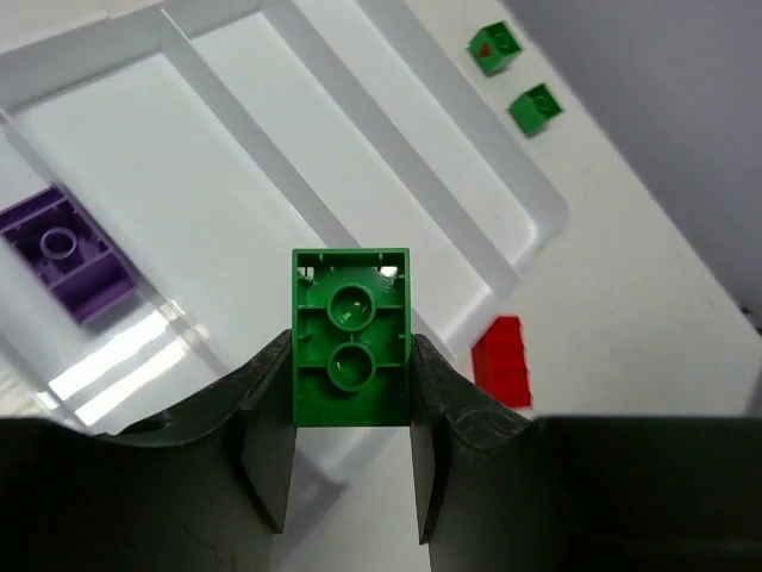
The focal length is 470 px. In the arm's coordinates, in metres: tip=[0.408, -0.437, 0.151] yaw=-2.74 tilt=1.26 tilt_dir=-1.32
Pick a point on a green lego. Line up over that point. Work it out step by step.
Green lego: at (353, 339)
Going straight down, the gripper lands at: (355, 343)
Offset right in the image ≈ -0.006 m
Offset up in the image ≈ -0.002 m
Image right, in the arm's axes = (cos(yaw), sin(yaw)) = (cos(-2.74), sin(-2.74)) = (-0.920, -0.391)
Image up, in the arm's axes = (-sin(yaw), cos(yaw)) = (0.391, -0.920)
Move = offset right × image right + offset up × image up = -0.006 × (-0.920, -0.391) + (-0.002) × (0.391, -0.920) = (0.005, 0.004) m
Target = tip + move = (0.408, -0.437) + (0.005, 0.004) = (0.413, -0.433) m
Length of the move = √(0.005² + 0.004²) = 0.006 m
Lined up to begin with (within 0.02 m)? 0.006 < 0.02, so yes
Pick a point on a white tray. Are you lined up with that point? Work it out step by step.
White tray: at (229, 134)
Going straight down, the gripper lands at: (355, 343)
Offset right in the image ≈ -0.038 m
Offset up in the image ≈ 0.154 m
Image right, in the arm's axes = (cos(yaw), sin(yaw)) = (cos(-2.74), sin(-2.74)) = (-0.920, -0.391)
Image up, in the arm's axes = (-sin(yaw), cos(yaw)) = (0.391, -0.920)
Move = offset right × image right + offset up × image up = -0.038 × (-0.920, -0.391) + 0.154 × (0.391, -0.920) = (0.095, -0.127) m
Target = tip + move = (0.408, -0.437) + (0.095, -0.127) = (0.503, -0.564) m
Length of the move = √(0.095² + (-0.127)²) = 0.159 m
Lined up (within 0.02 m)? 0.159 ≥ 0.02, so no
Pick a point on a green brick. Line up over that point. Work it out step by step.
Green brick: at (536, 106)
Going straight down, the gripper lands at: (355, 343)
Offset right in the image ≈ 0.202 m
Offset up in the image ≈ 0.245 m
Image right, in the arm's axes = (cos(yaw), sin(yaw)) = (cos(-2.74), sin(-2.74)) = (-0.920, -0.391)
Image up, in the arm's axes = (-sin(yaw), cos(yaw)) = (0.391, -0.920)
Move = offset right × image right + offset up × image up = 0.202 × (-0.920, -0.391) + 0.245 × (0.391, -0.920) = (-0.090, -0.304) m
Target = tip + move = (0.408, -0.437) + (-0.090, -0.304) = (0.318, -0.741) m
Length of the move = √((-0.090)² + (-0.304)²) = 0.317 m
Lined up to begin with (within 0.02 m)? 0.317 ≥ 0.02, so no
